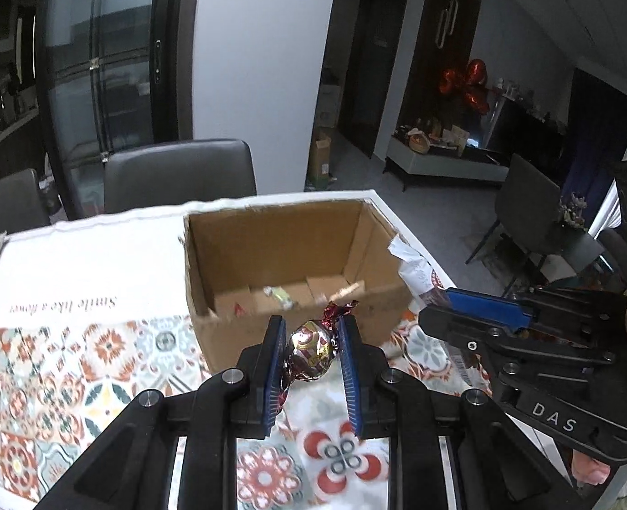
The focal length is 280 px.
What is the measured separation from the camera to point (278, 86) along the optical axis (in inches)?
44.16

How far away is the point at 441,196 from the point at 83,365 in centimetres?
274.3

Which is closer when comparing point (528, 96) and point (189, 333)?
point (189, 333)

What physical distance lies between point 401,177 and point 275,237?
2.354m

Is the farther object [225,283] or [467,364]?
[225,283]

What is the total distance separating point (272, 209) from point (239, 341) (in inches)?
6.36

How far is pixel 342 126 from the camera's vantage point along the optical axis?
3308 mm

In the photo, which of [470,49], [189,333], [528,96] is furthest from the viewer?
[528,96]

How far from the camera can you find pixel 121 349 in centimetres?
30.6

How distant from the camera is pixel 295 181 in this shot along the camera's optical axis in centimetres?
151.6

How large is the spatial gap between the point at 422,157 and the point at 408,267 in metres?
2.301

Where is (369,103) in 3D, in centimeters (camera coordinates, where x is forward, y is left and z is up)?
(264.9, -60.5, 162.0)

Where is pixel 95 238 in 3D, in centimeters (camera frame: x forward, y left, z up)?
(44.9, 44.7, 3.2)

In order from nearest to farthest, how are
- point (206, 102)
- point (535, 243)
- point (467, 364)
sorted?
point (467, 364), point (206, 102), point (535, 243)

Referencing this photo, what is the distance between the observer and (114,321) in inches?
13.13

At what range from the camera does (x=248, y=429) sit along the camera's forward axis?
0.222 feet

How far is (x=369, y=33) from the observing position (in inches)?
91.55

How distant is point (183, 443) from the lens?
0.775 feet

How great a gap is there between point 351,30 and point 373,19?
16.83 inches

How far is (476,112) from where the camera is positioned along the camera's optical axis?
2.155 meters

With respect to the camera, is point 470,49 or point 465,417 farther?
point 470,49

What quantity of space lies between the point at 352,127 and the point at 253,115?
2.206 m

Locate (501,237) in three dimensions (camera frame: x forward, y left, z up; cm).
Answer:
(183.0, -147.0, 13.0)
